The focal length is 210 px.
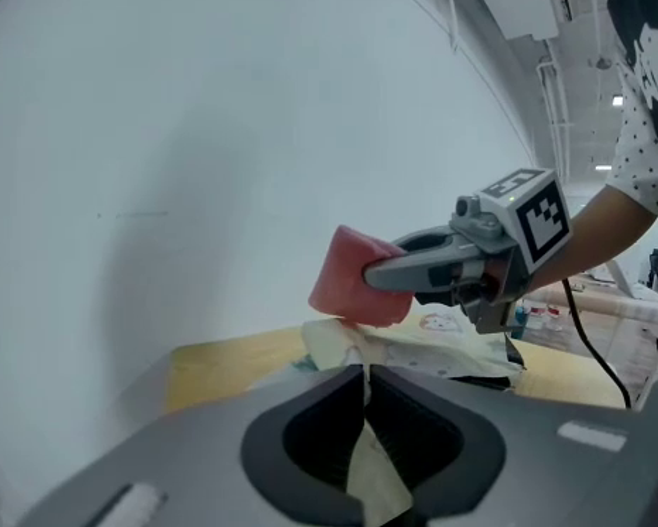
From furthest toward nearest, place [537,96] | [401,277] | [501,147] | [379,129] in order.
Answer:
[537,96]
[501,147]
[379,129]
[401,277]

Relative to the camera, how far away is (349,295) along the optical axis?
203 mm

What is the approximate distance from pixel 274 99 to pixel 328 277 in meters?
0.439

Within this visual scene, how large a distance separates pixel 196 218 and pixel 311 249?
24.8 centimetres

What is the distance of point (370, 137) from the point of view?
1.777 feet

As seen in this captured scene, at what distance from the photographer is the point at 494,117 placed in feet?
3.441

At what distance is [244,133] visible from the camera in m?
0.388

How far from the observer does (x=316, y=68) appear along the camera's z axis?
1.410ft

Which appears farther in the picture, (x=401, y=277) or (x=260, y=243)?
(x=260, y=243)

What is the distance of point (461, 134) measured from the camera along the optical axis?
2.628ft

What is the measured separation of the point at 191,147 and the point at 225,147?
0.064 meters

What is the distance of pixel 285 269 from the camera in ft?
1.563

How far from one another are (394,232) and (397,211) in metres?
0.068

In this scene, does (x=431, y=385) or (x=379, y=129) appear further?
(x=379, y=129)

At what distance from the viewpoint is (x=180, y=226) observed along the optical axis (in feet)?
1.178

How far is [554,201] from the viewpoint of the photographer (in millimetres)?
108

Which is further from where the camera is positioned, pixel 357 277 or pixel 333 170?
pixel 333 170

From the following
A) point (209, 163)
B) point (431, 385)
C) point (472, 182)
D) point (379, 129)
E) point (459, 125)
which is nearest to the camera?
point (431, 385)

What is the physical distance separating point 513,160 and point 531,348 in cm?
194.4

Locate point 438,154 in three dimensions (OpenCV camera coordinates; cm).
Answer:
(42.0, -43.5, 71.2)

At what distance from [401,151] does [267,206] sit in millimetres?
463

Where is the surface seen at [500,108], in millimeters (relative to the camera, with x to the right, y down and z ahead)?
(1311, -1257, 1118)

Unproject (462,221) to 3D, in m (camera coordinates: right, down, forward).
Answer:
(0.129, -0.042, 0.180)
